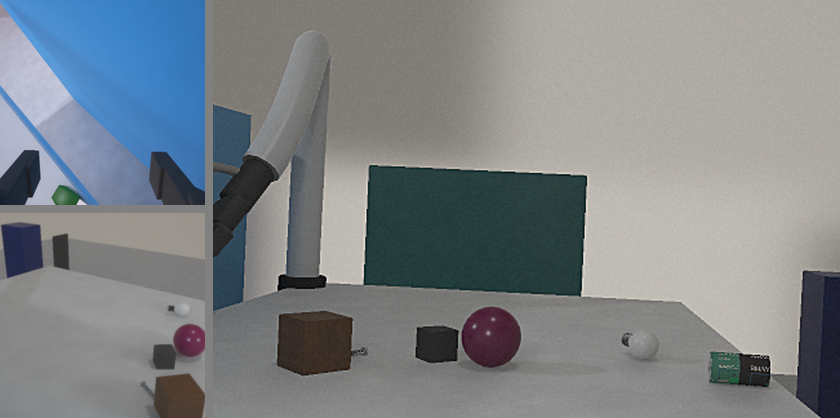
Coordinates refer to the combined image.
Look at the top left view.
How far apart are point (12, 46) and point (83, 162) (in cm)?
110.2

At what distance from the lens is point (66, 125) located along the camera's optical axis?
3.965ft

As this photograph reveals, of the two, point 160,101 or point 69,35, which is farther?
point 69,35

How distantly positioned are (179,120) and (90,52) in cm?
17.0

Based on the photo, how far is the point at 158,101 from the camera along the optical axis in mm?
271

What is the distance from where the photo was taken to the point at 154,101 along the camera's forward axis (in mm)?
282

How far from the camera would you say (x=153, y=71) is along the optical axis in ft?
0.717

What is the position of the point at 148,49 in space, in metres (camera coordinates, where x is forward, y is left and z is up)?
(0.192, -0.043, 0.050)

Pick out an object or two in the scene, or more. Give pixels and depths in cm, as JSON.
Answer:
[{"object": "plug", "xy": [66, 197], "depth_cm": 16.8}]

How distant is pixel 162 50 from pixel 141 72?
0.066 meters

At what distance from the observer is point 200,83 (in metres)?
0.174

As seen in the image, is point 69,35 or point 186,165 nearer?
point 69,35

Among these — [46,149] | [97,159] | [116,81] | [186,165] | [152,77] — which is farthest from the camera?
[97,159]

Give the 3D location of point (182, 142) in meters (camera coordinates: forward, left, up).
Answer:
(0.324, -0.125, -0.063)

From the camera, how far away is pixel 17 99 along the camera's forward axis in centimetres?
136.2

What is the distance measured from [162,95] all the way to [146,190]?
2.837 feet

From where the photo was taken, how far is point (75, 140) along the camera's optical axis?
1.156 meters

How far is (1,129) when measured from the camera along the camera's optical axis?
0.709 ft
